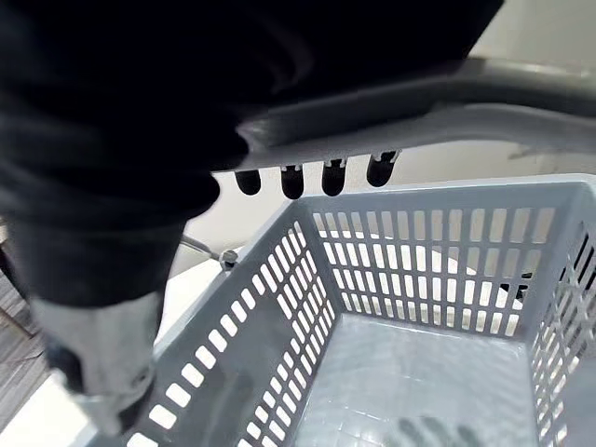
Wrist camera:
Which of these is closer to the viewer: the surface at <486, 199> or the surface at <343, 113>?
The surface at <343, 113>.
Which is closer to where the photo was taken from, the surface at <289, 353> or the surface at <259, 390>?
The surface at <259, 390>.
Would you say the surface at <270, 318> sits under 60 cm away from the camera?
Yes.
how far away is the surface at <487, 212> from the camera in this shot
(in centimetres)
About 22.9 cm.
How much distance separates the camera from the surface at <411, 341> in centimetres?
About 32.6 cm.
